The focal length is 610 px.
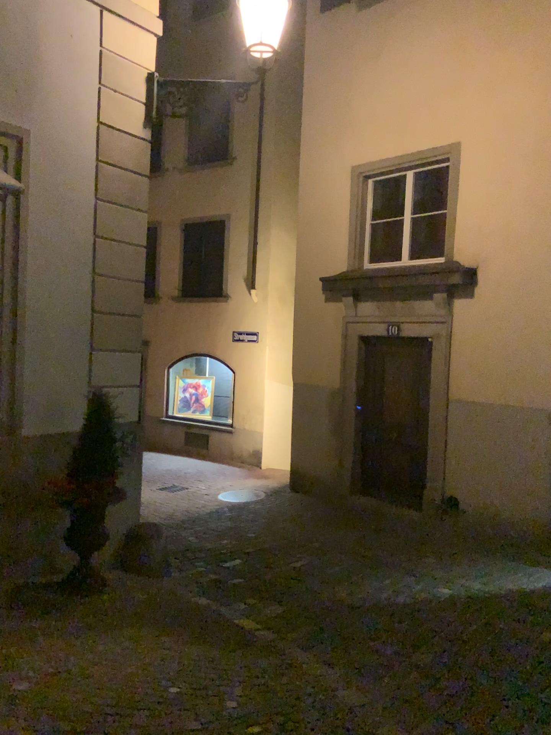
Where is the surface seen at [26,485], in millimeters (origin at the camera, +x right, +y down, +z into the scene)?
(-1853, 937, 4559)

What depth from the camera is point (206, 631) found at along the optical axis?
400cm

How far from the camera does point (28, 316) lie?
4703 millimetres

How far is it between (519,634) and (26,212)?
465cm

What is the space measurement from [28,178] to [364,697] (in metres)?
4.43

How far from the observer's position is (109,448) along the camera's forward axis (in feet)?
15.1

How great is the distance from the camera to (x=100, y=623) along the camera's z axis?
3896 mm

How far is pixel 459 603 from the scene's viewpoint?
4.74 meters

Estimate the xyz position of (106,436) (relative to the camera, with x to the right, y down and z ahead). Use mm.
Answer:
(-1262, 577, 4586)

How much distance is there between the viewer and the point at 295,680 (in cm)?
344

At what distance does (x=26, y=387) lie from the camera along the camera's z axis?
4738mm

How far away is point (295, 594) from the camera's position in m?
4.86

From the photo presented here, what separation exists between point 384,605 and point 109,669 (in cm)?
223

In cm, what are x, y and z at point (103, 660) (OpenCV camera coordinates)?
(-95, 166, 338)

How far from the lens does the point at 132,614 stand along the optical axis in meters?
4.12
